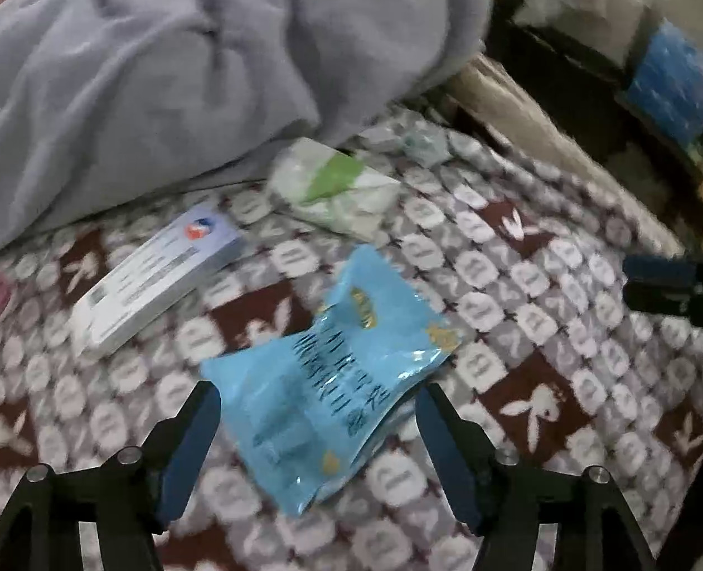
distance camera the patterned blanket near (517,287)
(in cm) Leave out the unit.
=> 20.4
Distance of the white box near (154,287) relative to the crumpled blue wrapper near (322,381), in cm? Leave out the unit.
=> 10.9
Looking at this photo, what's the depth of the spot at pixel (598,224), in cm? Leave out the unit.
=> 23.6
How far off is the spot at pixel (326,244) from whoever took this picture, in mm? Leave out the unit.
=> 213
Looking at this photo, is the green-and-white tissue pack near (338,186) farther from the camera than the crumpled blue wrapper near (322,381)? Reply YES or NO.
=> YES
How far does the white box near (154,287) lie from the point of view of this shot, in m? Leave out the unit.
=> 0.172
